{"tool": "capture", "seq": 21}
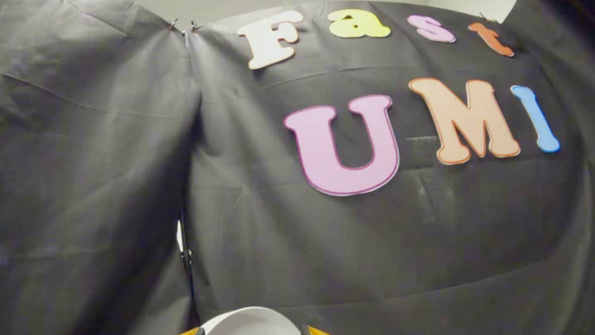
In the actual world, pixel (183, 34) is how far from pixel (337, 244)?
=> ~47.6 inches.
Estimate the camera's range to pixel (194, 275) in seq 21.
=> ~25.5 inches.
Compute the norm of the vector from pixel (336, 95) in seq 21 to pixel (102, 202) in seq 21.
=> ~27.2 inches.
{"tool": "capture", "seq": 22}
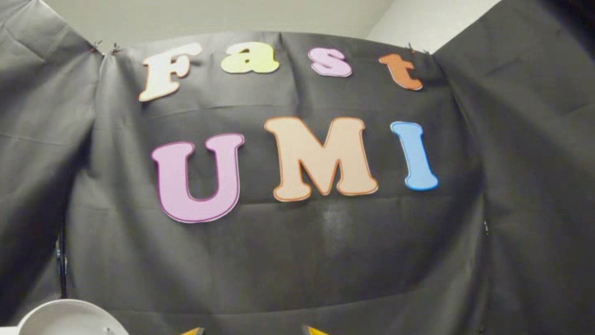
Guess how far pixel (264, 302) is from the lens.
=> ~24.4 inches.
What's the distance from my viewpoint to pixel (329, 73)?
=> ~39.2 inches.
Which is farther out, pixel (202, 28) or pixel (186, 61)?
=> Pixel (202, 28).
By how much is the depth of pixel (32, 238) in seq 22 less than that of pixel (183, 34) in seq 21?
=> 22.9 inches.
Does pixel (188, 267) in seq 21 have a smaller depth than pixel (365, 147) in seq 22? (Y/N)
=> Y.
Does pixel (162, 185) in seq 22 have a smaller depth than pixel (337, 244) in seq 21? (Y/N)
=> N.
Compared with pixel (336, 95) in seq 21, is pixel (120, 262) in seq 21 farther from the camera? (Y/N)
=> N.
